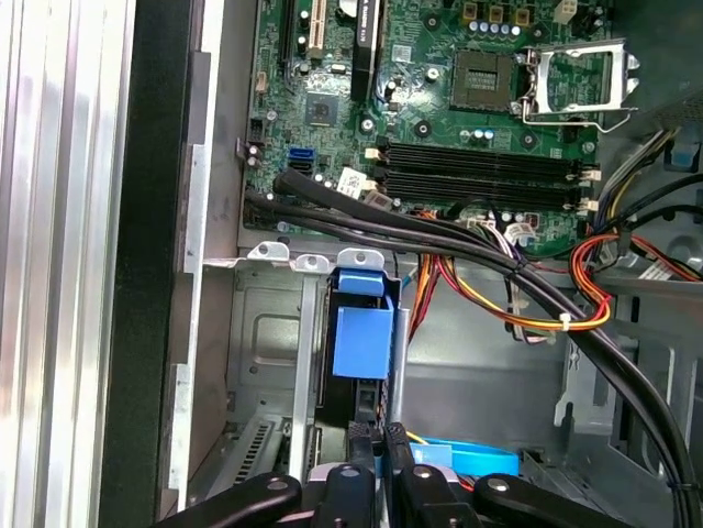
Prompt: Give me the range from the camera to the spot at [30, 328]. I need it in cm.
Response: 31.5cm

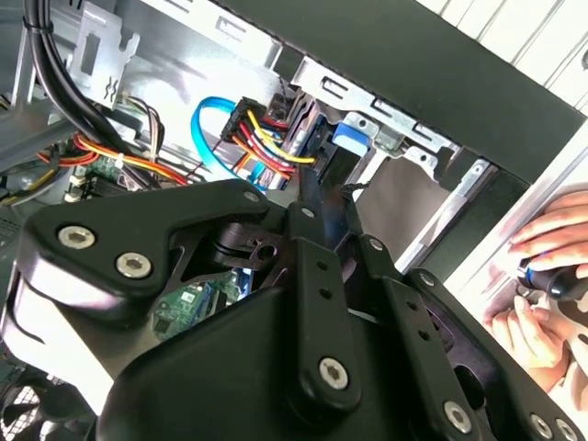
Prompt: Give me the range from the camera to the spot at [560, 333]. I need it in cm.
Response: 39.4cm

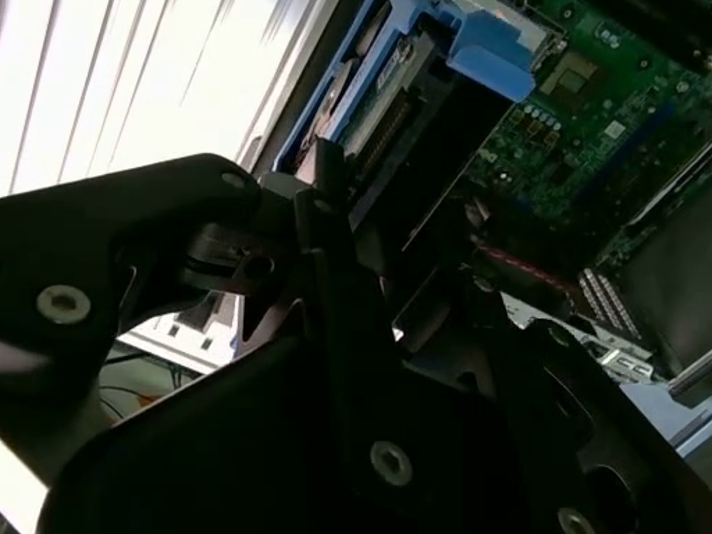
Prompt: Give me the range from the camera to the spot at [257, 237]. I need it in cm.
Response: 10.5cm

